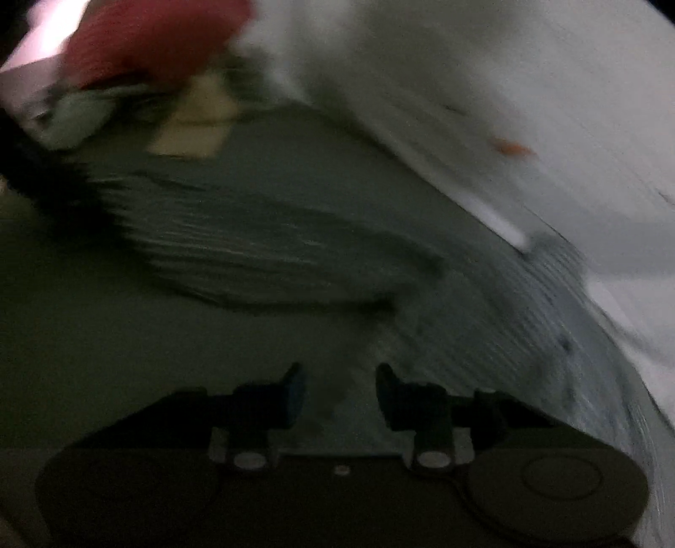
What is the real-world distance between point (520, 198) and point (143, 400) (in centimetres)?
61.9

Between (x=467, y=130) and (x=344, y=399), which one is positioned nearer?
(x=344, y=399)

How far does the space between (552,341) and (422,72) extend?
519 mm

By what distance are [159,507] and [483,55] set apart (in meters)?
0.654

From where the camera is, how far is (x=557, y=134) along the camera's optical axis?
0.405m

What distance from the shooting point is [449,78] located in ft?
1.507

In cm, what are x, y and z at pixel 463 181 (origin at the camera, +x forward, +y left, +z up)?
(55.2, -23.1, 21.2)

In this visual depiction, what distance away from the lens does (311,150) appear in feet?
1.497

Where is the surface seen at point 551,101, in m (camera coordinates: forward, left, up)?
(0.383, -0.361, 0.331)

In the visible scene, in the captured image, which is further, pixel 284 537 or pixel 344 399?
pixel 344 399

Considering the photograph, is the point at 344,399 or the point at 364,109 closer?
the point at 344,399

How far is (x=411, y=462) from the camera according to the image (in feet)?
0.183

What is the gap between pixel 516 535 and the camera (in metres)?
0.032

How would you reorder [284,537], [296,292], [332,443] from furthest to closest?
1. [296,292]
2. [332,443]
3. [284,537]

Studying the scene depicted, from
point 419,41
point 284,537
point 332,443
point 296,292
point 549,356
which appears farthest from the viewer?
point 419,41

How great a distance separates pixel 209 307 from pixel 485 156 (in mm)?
530

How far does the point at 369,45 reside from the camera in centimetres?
48.7

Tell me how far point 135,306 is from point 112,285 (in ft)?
0.095

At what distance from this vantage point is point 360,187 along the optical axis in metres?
0.425

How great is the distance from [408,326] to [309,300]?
3.58 inches

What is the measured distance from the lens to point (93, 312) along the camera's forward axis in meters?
0.165

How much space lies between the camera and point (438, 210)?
1.576 ft

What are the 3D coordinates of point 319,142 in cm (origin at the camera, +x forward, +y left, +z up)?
(48.9, 4.1, 25.2)
